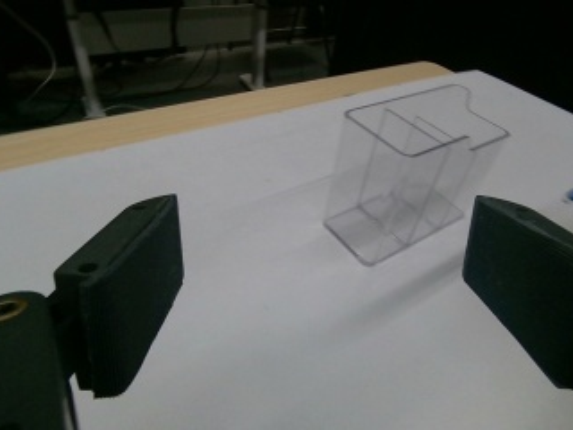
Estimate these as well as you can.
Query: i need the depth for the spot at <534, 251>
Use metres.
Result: Roughly 0.079 m.
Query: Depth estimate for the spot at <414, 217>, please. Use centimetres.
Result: Roughly 28.5 cm.
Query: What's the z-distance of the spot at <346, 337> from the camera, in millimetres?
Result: Roughly 251 mm.
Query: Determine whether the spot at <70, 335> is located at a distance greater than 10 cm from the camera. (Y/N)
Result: N.
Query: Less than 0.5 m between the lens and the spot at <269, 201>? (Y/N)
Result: Y.
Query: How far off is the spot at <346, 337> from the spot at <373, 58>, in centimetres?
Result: Roughly 128.3 cm.
